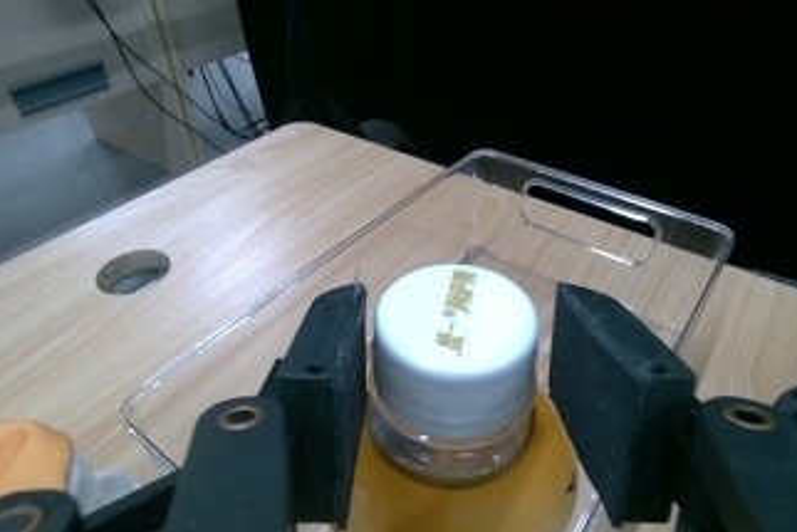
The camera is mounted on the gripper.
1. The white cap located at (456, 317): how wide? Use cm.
The white cap located at (456, 317): about 2.7 centimetres.
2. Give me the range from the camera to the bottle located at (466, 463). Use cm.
Estimated at 9.0 centimetres.
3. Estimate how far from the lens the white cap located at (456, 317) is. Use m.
The white cap located at (456, 317) sits about 0.090 metres away.
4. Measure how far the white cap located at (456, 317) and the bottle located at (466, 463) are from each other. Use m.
Looks like 0.025 metres.
